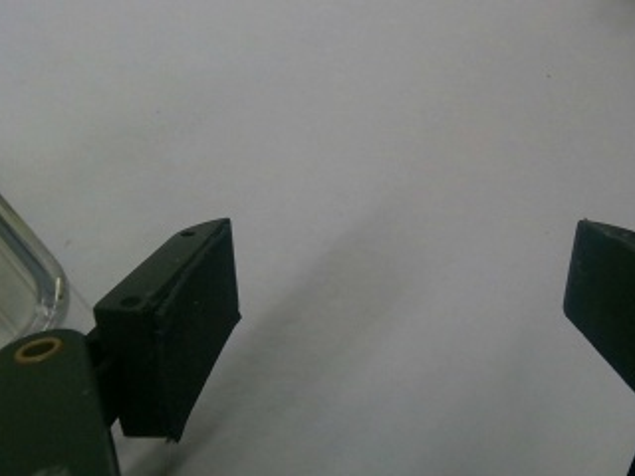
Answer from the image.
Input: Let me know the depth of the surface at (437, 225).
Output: about 7 in
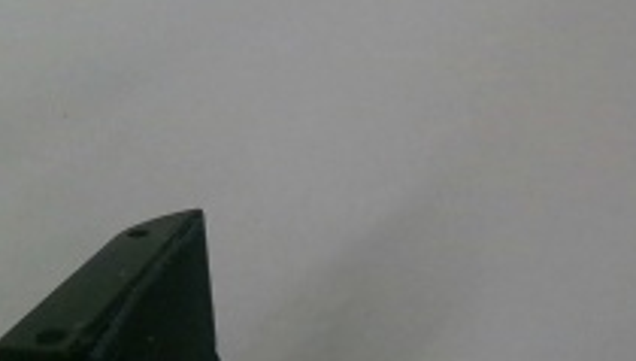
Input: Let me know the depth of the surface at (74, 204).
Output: about 6 in
